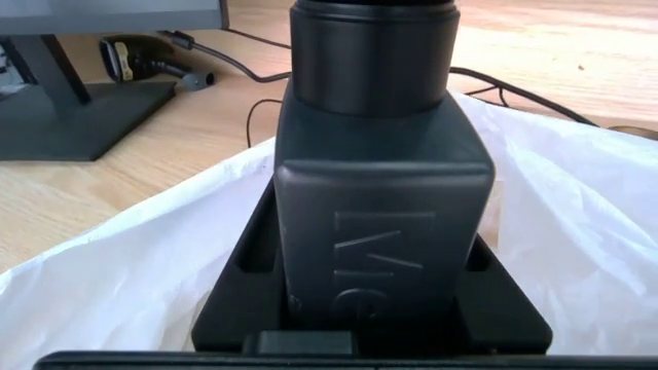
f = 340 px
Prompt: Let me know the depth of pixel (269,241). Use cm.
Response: 8.9

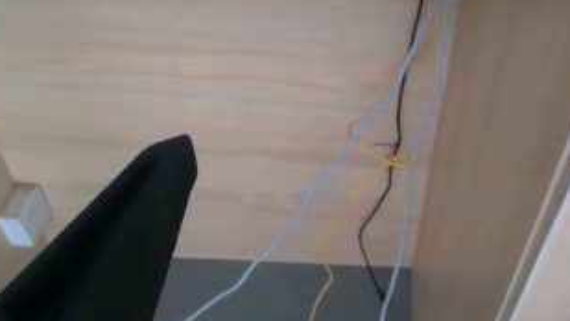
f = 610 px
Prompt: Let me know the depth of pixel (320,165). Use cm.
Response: 107.0

